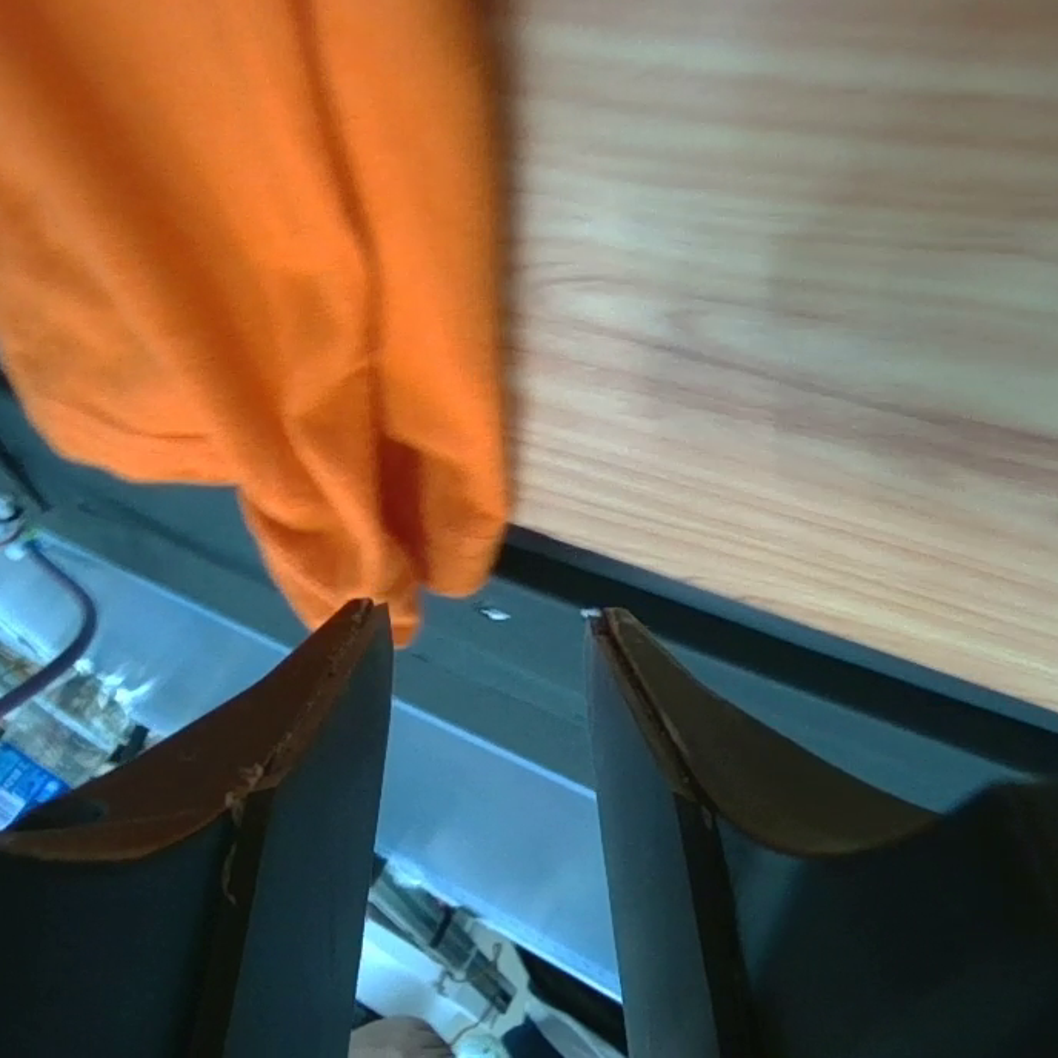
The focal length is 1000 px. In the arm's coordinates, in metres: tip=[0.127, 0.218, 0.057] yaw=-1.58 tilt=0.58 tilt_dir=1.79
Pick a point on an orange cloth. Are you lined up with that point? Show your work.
Orange cloth: pixel (194, 117)
Spot straight below the gripper: (629, 406)
Offset right in the image: about -0.081 m
Offset up in the image: about 0.030 m
Image right, in the arm's axes = (cos(yaw), sin(yaw)) = (cos(-1.58), sin(-1.58)) = (-0.009, -1.000)
Image up, in the arm's axes = (-sin(yaw), cos(yaw)) = (1.000, -0.009)
Move = offset right * image right + offset up * image up = -0.081 * (-0.009, -1.000) + 0.030 * (1.000, -0.009) = (0.031, 0.081) m
Target = tip + move = (0.127, 0.218) + (0.031, 0.081) = (0.158, 0.299) m
Distance to move = sqrt(0.031^2 + 0.081^2) = 0.087 m
Lined up (within 0.02 m)? 0.087 >= 0.02, so no
